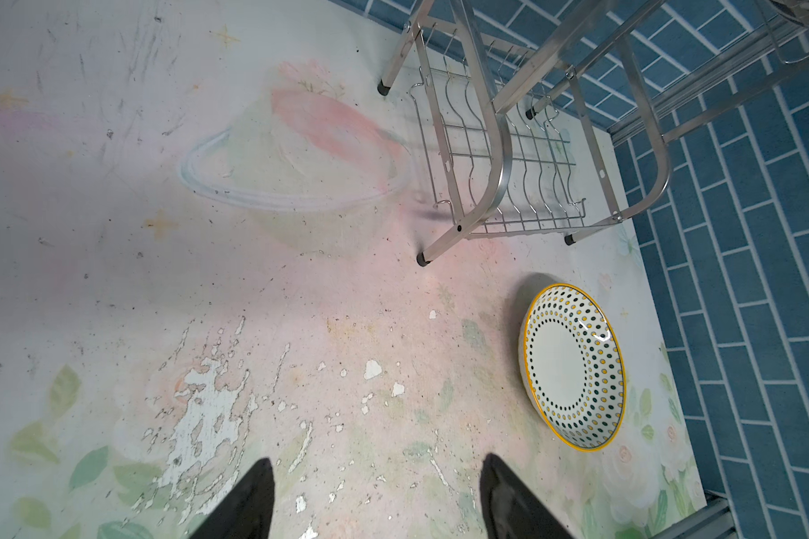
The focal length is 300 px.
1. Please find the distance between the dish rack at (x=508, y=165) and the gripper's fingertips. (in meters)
0.237 m
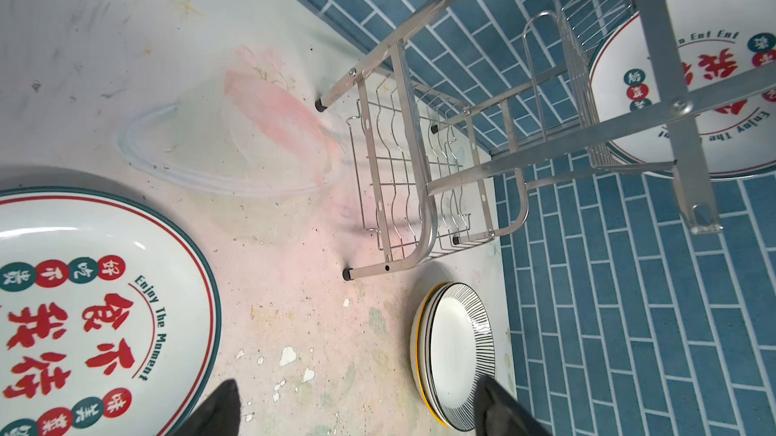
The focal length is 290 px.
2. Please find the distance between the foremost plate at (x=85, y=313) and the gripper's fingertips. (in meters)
0.239 m
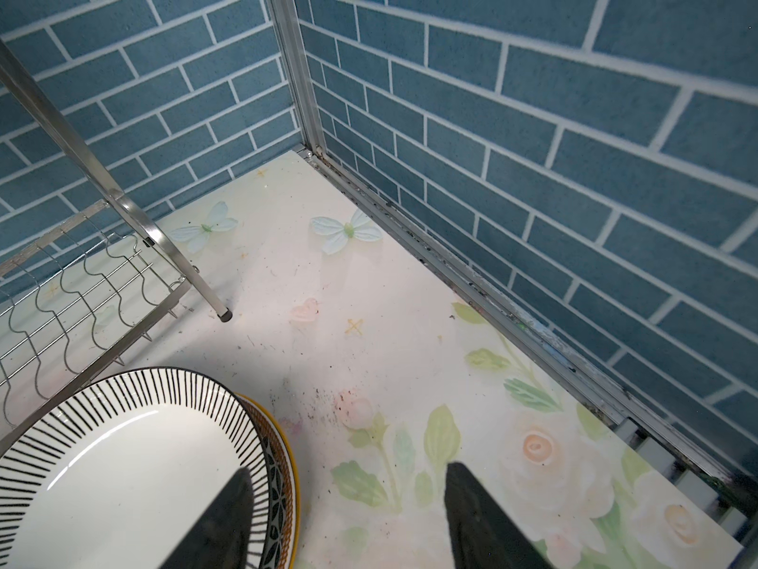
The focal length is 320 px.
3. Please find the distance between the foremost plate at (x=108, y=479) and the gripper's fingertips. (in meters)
0.297 m
